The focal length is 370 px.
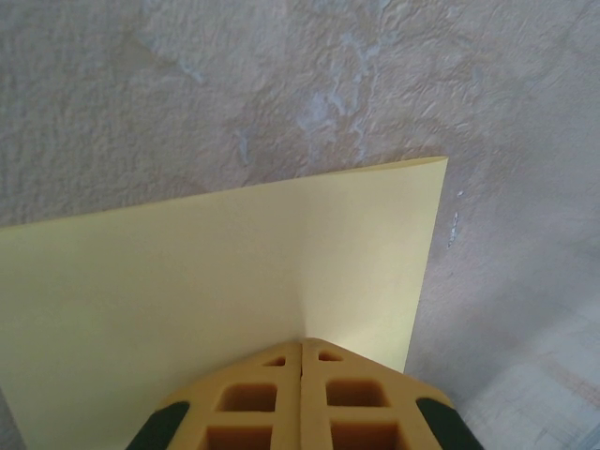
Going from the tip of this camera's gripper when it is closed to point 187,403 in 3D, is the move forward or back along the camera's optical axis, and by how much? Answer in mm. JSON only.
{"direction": "back", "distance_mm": 31}

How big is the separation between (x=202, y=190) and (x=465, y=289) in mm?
107

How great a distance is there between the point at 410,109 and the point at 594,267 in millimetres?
201

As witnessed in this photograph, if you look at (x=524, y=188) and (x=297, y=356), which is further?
(x=524, y=188)

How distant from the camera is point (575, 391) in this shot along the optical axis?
0.319m

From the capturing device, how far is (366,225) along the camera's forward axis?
0.288 ft

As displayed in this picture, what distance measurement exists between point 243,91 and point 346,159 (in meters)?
0.027

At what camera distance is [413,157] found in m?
0.089

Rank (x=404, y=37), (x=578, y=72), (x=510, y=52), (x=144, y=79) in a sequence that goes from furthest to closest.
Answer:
(x=578, y=72), (x=510, y=52), (x=404, y=37), (x=144, y=79)

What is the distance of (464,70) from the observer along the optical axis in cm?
8.8

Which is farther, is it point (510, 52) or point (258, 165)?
point (510, 52)

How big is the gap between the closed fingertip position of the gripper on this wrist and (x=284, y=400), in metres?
0.030

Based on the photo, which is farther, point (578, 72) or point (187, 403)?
point (578, 72)

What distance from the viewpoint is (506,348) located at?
17.9 cm

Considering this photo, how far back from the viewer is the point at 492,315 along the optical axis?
0.154 m

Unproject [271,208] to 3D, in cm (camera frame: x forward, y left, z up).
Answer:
(7.2, 0.5, 0.3)

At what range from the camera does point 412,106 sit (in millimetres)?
83

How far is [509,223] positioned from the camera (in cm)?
13.1

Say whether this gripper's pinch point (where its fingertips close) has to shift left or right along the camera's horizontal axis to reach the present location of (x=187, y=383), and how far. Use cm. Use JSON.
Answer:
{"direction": "left", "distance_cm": 2.4}

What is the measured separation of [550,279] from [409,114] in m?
0.145

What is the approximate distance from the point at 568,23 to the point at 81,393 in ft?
0.496

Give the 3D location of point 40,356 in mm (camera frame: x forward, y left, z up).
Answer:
(59, 42, -22)

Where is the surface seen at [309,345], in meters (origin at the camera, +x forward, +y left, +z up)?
(0.085, -0.003, -0.029)

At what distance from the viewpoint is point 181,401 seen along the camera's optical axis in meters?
0.064

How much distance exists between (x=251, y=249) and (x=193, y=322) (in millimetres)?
18

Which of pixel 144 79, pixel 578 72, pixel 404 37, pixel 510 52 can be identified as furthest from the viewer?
pixel 578 72

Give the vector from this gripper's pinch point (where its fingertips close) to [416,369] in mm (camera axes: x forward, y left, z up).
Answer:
(41, -44, -20)
